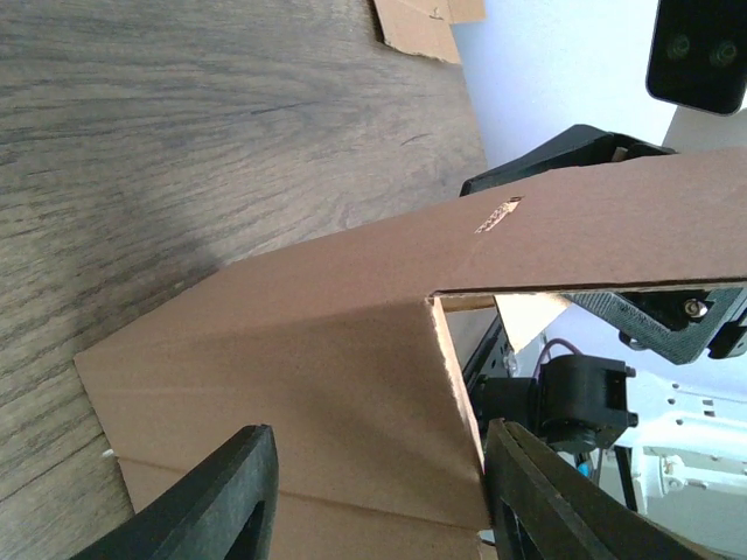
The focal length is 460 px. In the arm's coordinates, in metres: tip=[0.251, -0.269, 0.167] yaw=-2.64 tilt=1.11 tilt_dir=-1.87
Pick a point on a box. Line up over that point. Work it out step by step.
Box: at (318, 341)
Where the gripper would land: (381, 450)
Offset right in the image ≈ -0.007 m
Offset up in the image ≈ 0.023 m
Image right, in the arm's axes = (cos(yaw), sin(yaw)) = (cos(-2.64), sin(-2.64)) = (-0.877, -0.481)
Image up, in the arm's axes = (-sin(yaw), cos(yaw)) = (0.481, -0.877)
Move = offset right × image right + offset up × image up = -0.007 × (-0.877, -0.481) + 0.023 × (0.481, -0.877) = (0.017, -0.017) m
Goal = tip + move = (0.251, -0.269) + (0.017, -0.017) = (0.268, -0.286) m
Distance to move = √(0.017² + (-0.017)²) = 0.024 m
Lined up already (within 0.02 m)? 0.024 ≥ 0.02, so no
